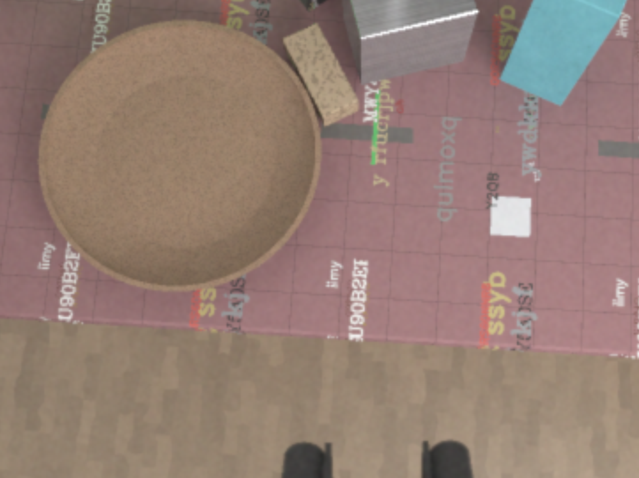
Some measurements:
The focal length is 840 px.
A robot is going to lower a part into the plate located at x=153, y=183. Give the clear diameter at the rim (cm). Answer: 16cm.
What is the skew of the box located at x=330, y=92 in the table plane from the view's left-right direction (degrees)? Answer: 64°.
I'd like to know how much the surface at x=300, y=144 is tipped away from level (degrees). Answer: 26°.
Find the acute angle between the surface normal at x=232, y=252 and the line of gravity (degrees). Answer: 21°.
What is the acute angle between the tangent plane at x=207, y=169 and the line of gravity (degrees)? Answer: 90°.
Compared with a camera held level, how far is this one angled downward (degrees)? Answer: 78°.
